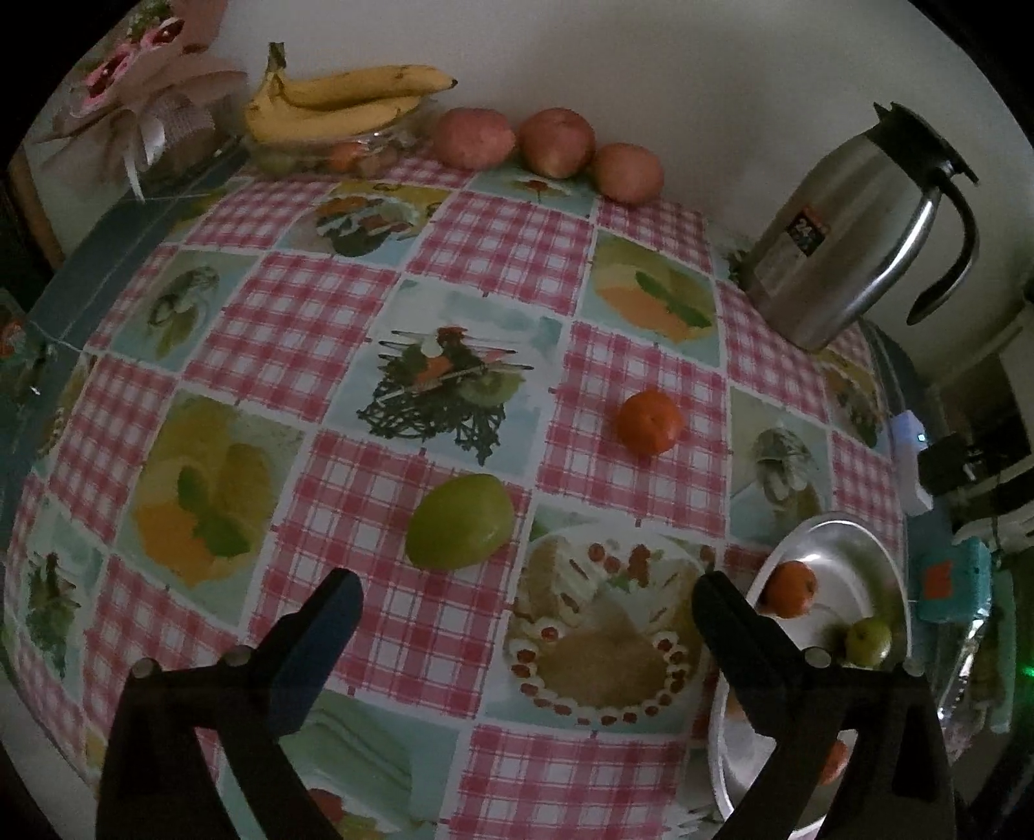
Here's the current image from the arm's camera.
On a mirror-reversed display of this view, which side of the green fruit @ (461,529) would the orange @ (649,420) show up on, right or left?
Left.
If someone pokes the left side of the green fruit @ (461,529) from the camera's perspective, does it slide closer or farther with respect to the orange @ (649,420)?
Closer.
